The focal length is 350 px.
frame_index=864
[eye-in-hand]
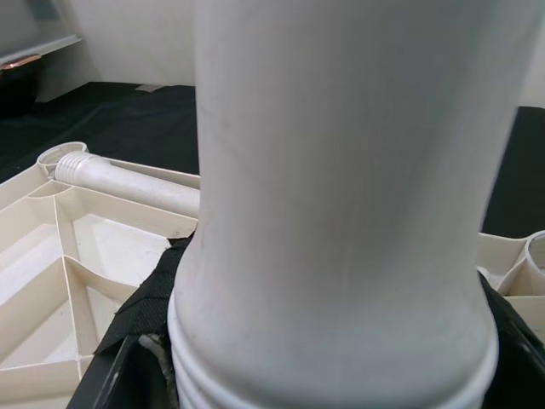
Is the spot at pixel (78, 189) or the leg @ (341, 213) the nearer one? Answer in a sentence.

The leg @ (341, 213) is nearer the lens.

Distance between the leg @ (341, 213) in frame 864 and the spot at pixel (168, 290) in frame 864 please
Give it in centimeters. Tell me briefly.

Roughly 3.8 cm.

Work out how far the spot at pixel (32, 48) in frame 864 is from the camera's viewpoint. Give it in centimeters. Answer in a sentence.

I'd estimate 59.8 cm.

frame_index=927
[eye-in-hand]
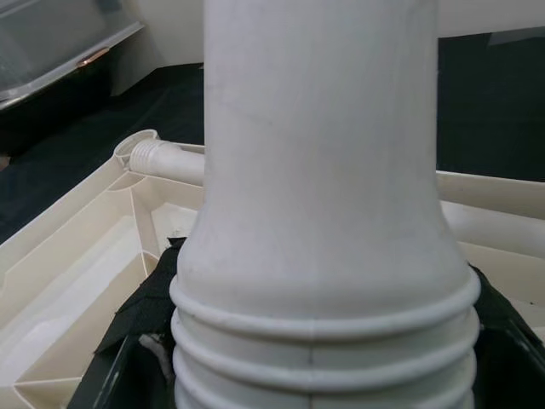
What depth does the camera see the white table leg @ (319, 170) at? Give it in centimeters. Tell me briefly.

Looks like 5.4 cm.

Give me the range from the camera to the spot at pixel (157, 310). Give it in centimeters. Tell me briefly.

Somewhere near 6.5 cm.

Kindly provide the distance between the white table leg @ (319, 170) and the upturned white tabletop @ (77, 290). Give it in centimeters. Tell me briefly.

Around 29.1 cm, point to point.

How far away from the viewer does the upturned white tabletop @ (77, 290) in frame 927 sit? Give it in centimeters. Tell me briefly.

About 28.0 cm.

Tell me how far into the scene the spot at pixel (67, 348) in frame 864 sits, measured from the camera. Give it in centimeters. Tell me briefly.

About 22.5 cm from the camera.

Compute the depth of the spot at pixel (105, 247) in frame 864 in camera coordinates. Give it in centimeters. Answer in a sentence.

I'd say 30.0 cm.

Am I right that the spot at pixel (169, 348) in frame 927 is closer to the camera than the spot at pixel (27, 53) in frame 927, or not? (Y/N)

Y.

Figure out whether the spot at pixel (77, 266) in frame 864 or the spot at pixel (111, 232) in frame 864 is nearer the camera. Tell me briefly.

Closer: the spot at pixel (77, 266) in frame 864

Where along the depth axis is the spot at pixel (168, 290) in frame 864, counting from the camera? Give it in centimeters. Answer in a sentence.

It's roughly 7.0 cm from the lens.

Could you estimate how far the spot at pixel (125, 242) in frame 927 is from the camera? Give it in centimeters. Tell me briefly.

Around 30.3 cm.

